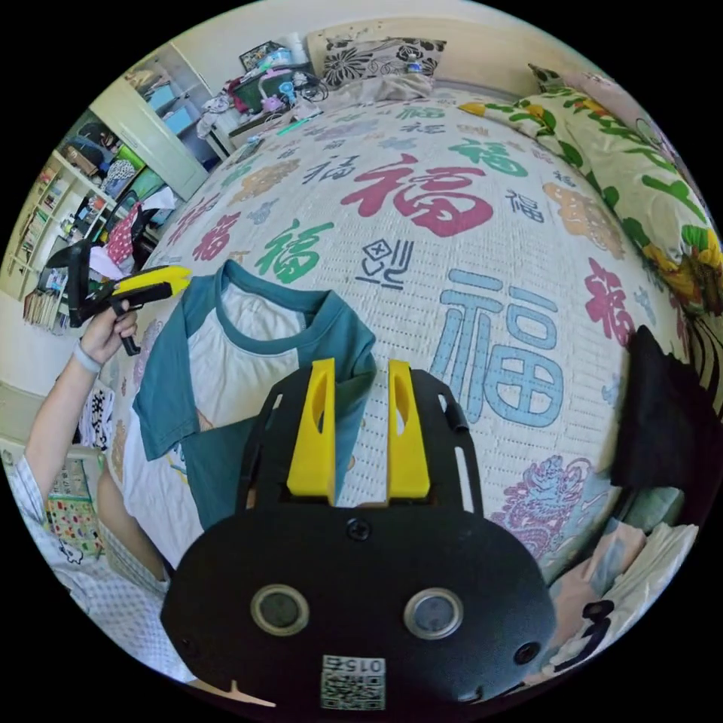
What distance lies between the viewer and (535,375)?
146mm

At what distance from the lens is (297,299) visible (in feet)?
0.666

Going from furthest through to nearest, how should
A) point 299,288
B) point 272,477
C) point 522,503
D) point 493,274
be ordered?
point 299,288
point 493,274
point 522,503
point 272,477

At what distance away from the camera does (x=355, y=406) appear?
0.539ft

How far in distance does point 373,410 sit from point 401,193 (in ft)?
0.877

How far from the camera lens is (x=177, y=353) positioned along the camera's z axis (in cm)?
23.4

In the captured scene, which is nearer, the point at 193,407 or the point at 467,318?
the point at 467,318

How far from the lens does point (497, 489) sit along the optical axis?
0.440 feet

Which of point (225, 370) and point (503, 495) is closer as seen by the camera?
point (503, 495)

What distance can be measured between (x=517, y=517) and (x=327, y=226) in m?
0.362

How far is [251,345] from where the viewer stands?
0.675ft

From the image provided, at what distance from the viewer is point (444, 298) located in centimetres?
17.6

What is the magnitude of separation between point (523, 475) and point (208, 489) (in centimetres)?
32.6

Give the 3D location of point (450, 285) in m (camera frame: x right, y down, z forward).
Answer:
(0.081, -0.075, 0.177)

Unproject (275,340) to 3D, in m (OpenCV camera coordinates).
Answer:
(-0.086, -0.026, 0.198)

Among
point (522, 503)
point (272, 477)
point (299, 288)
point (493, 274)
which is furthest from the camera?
point (299, 288)

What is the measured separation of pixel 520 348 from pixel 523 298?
0.170ft

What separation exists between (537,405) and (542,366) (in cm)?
3.5

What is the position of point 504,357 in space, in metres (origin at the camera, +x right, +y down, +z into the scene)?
(0.119, -0.008, 0.155)

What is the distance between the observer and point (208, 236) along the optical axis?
310 millimetres

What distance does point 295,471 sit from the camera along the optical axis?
2.49 inches

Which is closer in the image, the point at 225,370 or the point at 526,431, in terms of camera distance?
the point at 526,431

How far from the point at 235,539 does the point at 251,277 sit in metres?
0.270
